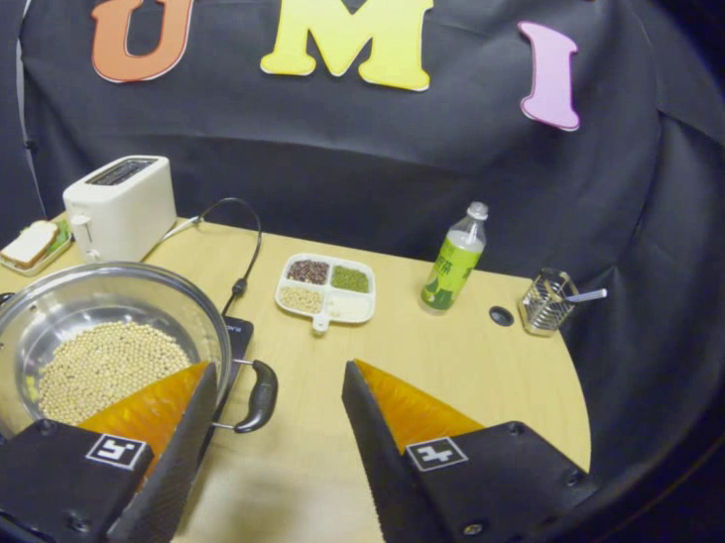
**Which sits closer to the camera, the green-labelled bottle at (455, 258) or the pot at (88, 296), in this frame?**
the pot

**The surface at (320, 115) and the cooktop at (238, 334): which of them is farther from the lens?**
the surface at (320, 115)

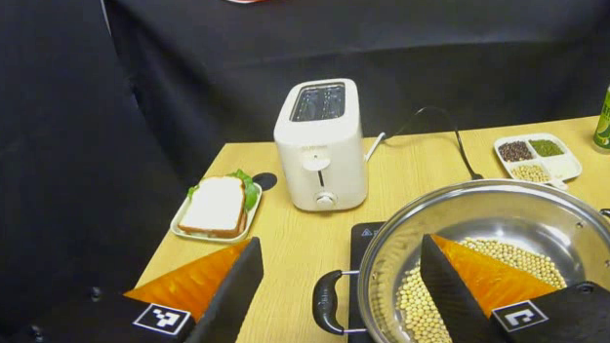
**Which sits closer to the camera, the surface at (429, 277) or the white toaster at (321, 145), in this frame?**
the surface at (429, 277)

**The sandwich at (216, 207) and the surface at (186, 106): which of them is farther from the lens?**
the surface at (186, 106)

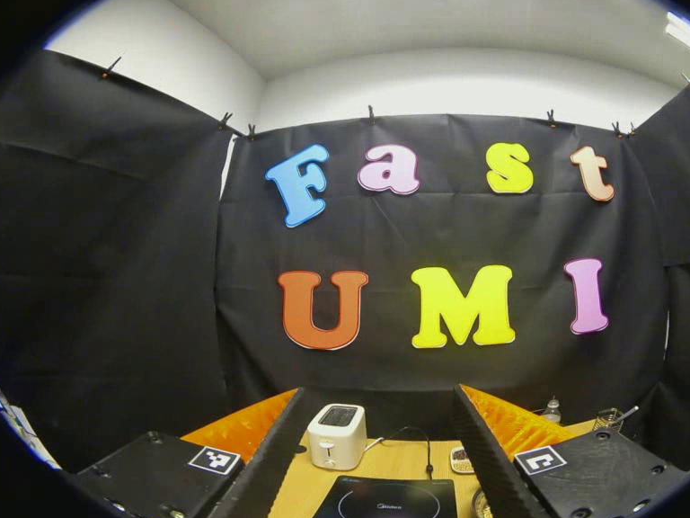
**Which sits closer to the camera, the surface at (593, 246) or the toaster at (336, 435), in this frame?**
the toaster at (336, 435)

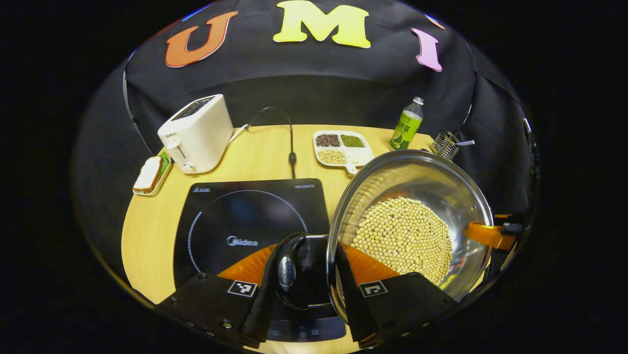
**Which sits closer to the camera, the pot at (412, 221) or the surface at (383, 137), in this frame?**
the pot at (412, 221)

